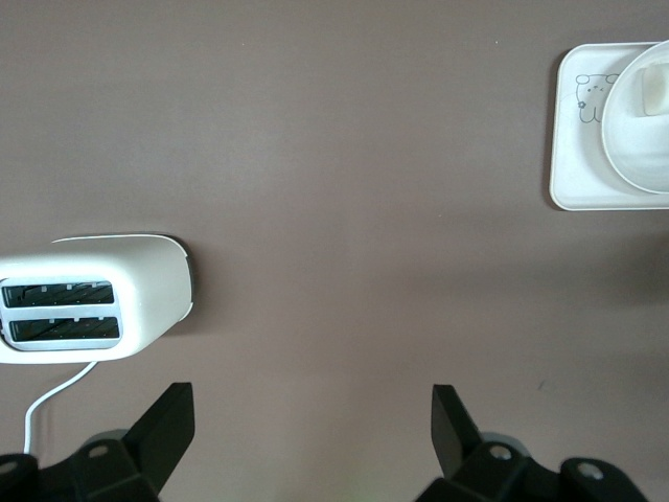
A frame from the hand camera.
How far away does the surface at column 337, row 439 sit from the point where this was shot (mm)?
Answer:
Depth: 657 millimeters.
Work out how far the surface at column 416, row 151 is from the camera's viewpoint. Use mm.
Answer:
Close to 571 millimeters.
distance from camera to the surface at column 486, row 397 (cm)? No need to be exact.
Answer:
I'd estimate 64 centimeters.
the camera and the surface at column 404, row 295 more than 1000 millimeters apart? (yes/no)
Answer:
No
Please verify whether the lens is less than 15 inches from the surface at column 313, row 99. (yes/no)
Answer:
No
